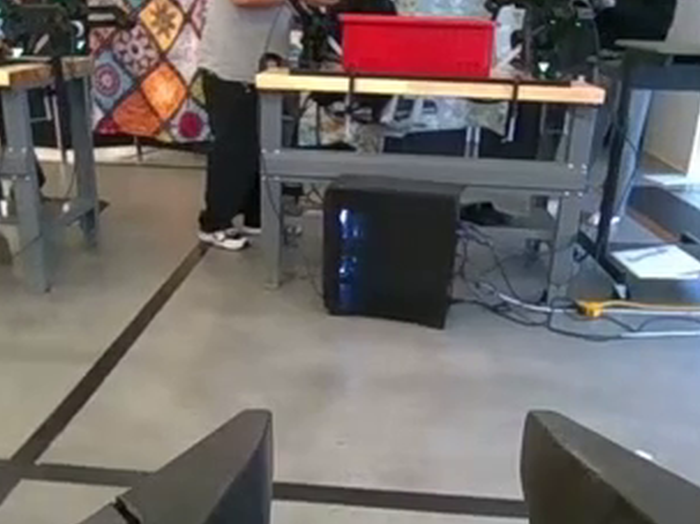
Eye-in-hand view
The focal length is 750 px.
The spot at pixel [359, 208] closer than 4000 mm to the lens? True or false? True
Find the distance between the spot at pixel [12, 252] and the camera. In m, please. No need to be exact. I'd say 3.16 m.
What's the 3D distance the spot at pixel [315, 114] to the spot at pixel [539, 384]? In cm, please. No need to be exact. Roughly 137 cm in a straight line.
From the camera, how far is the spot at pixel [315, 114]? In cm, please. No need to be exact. Somewhere near 299 cm.
